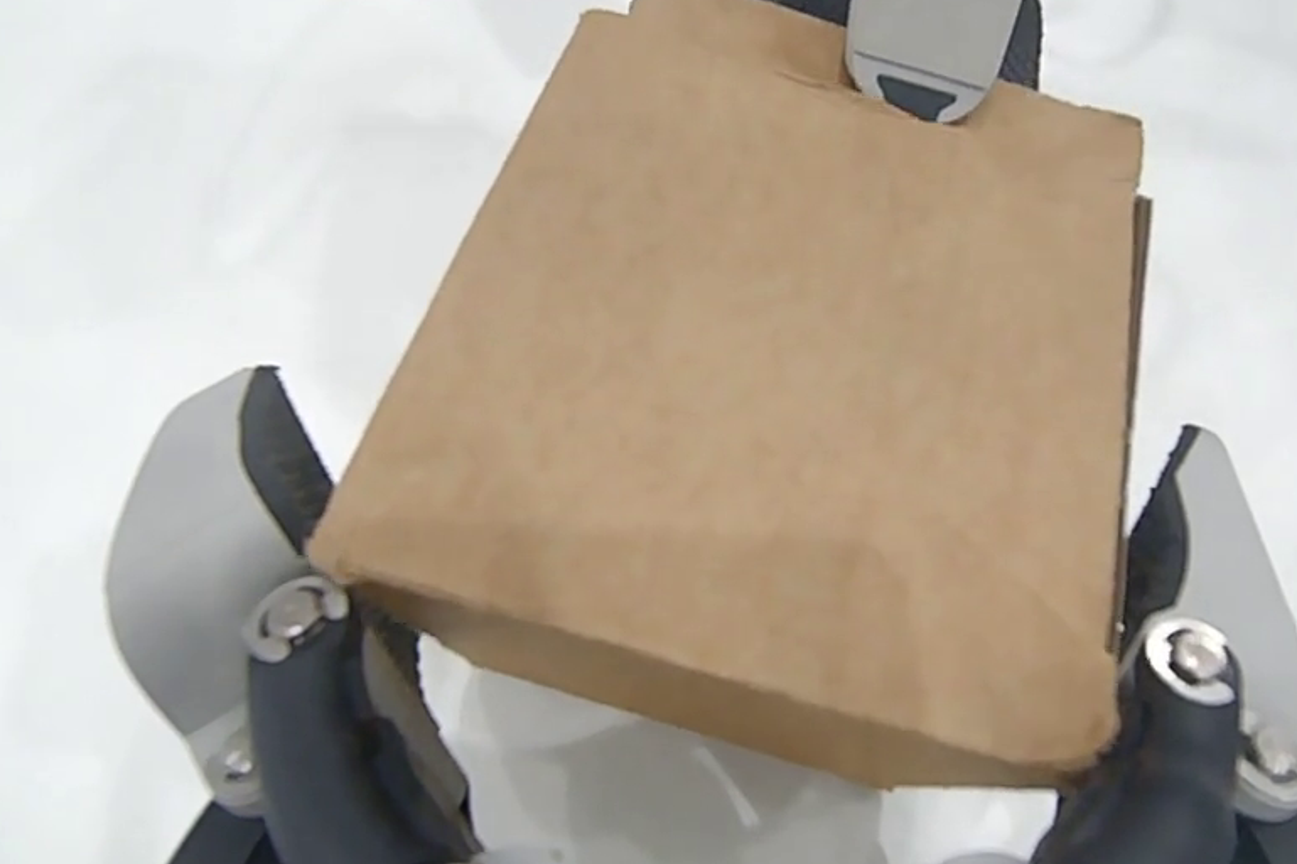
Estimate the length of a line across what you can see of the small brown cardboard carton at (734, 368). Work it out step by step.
True span ≈ 7.9 cm
Edges: (448, 274), (1122, 497)
Span in pixels = √((1122 − 448)² + (497 − 274)²) = 710 px
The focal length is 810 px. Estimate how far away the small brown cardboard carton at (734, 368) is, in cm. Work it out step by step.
Depth = focal length × true span ÷ span in pixels = 810 × 7.9 ÷ 710 = 9.0 cm
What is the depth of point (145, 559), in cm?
7.6
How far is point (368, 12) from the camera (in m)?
0.210
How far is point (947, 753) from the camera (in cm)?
7.7
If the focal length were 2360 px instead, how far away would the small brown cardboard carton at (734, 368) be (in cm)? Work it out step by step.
Depth = focal length × true span ÷ span in pixels = 2360 × 7.9 ÷ 710 = 26.3 cm
